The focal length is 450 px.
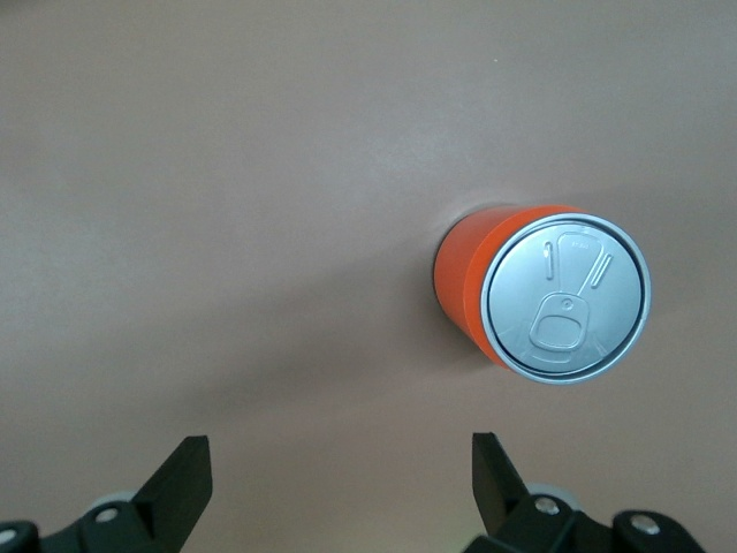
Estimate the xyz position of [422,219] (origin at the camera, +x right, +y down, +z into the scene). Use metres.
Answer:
(0.069, -0.080, 0.607)

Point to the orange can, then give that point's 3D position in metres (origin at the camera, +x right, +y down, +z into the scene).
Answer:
(541, 300), at (0.162, 0.021, 0.422)

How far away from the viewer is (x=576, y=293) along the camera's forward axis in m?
0.421

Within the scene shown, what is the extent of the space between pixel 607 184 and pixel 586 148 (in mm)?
59

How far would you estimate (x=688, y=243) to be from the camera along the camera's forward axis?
0.622m

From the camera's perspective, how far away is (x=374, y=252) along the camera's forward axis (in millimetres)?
612

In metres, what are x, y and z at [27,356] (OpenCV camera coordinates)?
(-0.483, 0.110, 0.619)

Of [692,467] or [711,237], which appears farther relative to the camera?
[692,467]

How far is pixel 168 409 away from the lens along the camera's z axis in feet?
2.088

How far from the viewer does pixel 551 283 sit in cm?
41.9

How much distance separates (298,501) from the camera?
0.663m

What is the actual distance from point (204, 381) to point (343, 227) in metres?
0.296

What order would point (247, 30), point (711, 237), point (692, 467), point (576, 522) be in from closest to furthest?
point (576, 522) → point (247, 30) → point (711, 237) → point (692, 467)

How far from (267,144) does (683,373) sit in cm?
67.9

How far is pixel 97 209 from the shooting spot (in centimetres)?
59.3

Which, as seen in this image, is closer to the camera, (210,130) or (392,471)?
(210,130)

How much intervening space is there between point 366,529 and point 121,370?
0.431m

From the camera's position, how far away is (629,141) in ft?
1.966
